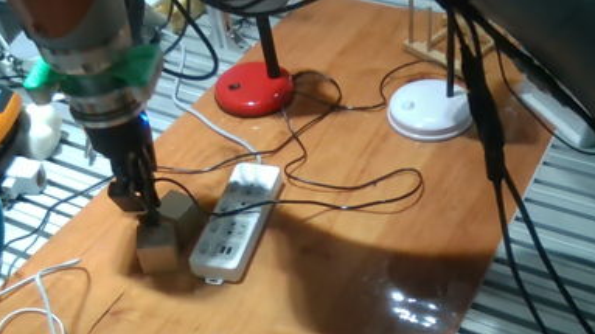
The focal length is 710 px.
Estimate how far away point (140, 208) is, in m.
0.915
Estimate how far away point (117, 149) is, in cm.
86.0
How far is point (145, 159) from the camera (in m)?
0.930
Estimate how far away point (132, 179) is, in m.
0.903
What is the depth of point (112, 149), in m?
0.860
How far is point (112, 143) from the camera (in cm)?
85.3
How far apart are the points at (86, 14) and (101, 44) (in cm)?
3.8
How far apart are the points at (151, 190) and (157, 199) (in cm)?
1.8
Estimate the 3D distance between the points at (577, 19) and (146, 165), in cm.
61.4
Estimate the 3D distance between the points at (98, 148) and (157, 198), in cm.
14.0
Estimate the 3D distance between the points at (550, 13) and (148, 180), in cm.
62.5
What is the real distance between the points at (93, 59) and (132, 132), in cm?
11.1
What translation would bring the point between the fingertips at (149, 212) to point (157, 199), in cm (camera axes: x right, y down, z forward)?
0.9, -1.8, 0.7
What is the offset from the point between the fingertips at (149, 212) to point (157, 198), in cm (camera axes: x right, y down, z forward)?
0.9, -2.0, 0.5
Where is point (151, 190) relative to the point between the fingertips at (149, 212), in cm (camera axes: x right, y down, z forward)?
0.4, -2.9, -0.5
